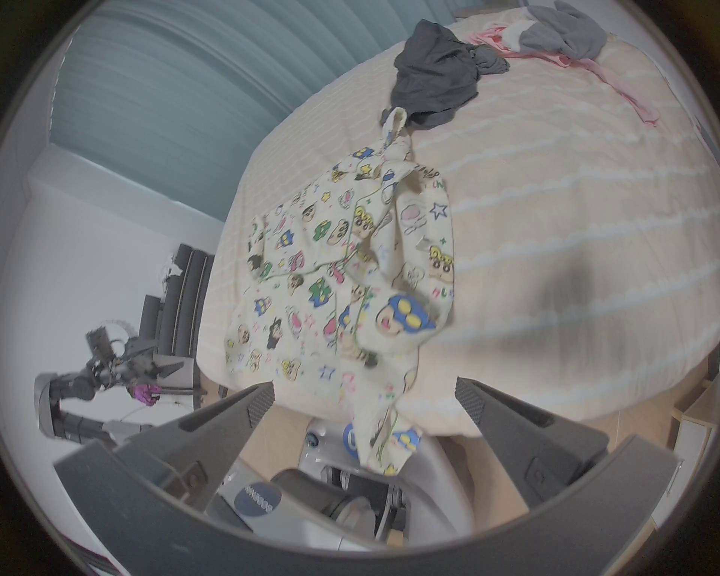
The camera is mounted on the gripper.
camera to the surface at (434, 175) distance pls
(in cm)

Close to 23.5 cm.

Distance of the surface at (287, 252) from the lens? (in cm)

Its depth is about 40.9 cm.

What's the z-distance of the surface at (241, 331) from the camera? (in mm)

444 mm, roughly.

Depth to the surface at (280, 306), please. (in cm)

37.5 cm, roughly.

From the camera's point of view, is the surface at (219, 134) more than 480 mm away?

Yes

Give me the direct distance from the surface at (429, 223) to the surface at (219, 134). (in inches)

77.8 in

